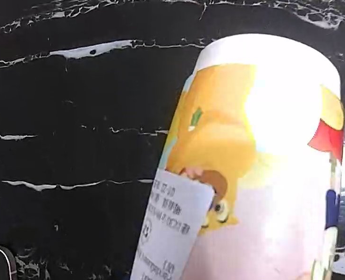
> Tell me the distance from the camera to pixel (x=111, y=192). Report lengths in inches.
6.3 inches
> What's the depth of pixel (x=44, y=210) in this frame in inches?
6.5 inches
> At what distance from the camera does the paper cup at (x=242, y=250) appear in inches?
2.6 inches
